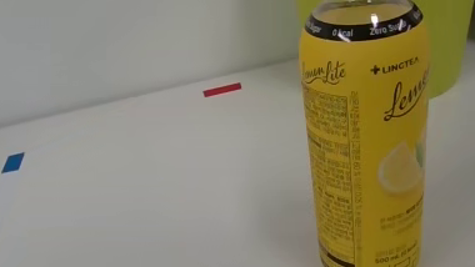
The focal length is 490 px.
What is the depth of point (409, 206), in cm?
27.0
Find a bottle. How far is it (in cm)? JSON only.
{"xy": [364, 65], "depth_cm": 21.6}
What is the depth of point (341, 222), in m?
0.277
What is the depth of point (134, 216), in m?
0.418
